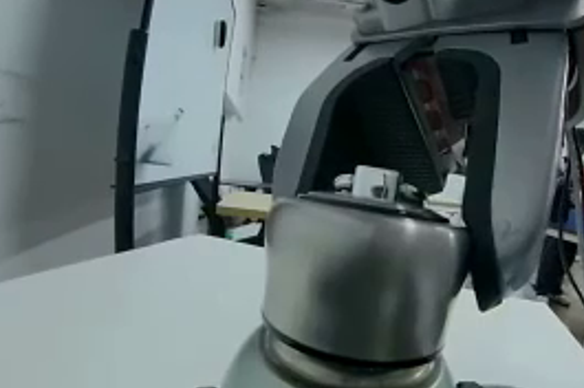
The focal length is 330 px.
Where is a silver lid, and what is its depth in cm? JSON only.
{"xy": [362, 276], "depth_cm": 7.6}
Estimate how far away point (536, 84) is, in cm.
8.9
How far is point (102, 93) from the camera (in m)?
0.931
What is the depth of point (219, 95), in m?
1.507
